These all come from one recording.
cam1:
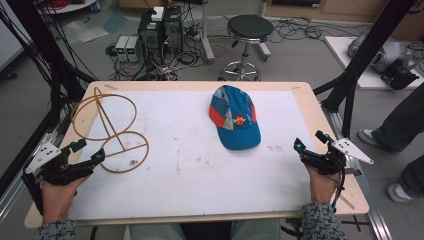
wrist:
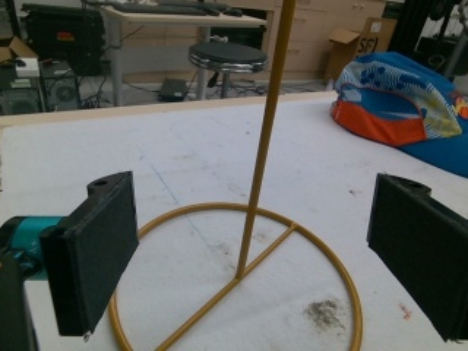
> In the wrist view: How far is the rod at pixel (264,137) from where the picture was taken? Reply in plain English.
That's 6.0 inches.
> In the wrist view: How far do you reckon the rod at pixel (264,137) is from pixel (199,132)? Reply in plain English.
About 9.9 inches, straight-line.
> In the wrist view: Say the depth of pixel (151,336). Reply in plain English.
Roughly 6.6 inches.
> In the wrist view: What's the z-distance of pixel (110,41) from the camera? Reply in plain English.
It's roughly 67.4 inches from the lens.
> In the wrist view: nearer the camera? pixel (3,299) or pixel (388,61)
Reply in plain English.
The nearer one is pixel (3,299).
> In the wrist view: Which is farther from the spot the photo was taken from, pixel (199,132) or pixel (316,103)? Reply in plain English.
Pixel (316,103) is deeper.
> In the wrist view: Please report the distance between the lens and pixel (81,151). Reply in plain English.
Roughly 12.5 inches.
